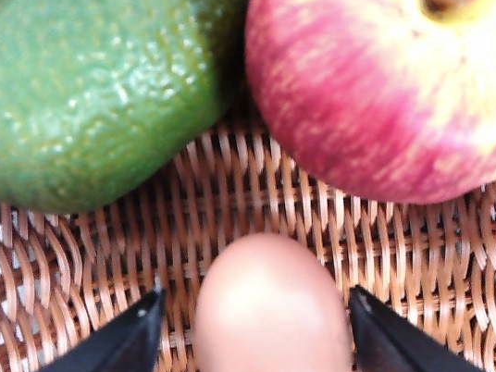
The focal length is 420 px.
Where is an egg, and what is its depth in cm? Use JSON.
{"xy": [272, 335], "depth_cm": 10.5}
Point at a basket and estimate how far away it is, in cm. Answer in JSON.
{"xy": [40, 279], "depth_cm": 13.1}
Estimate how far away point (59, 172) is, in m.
0.090
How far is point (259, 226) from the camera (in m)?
0.137
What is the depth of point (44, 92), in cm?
8.1
